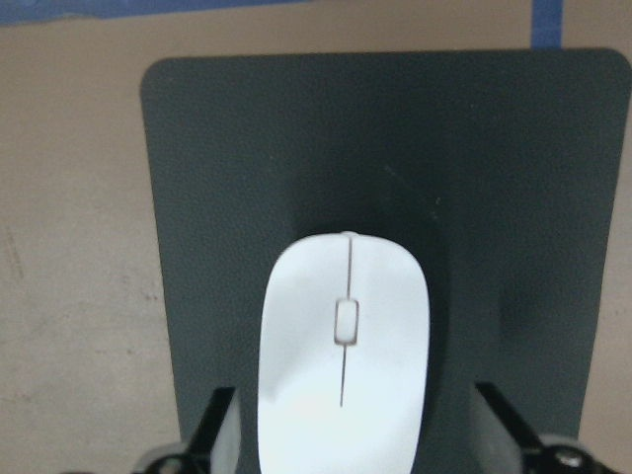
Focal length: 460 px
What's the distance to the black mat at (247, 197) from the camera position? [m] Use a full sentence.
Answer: From where the picture was taken, the black mat at (247, 197) is about 0.165 m away.
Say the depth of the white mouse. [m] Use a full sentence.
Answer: From the viewpoint of this photo, the white mouse is 0.158 m away.
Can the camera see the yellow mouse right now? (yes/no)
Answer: No.
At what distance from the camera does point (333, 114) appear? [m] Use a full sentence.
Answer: Point (333, 114) is at a depth of 0.157 m.
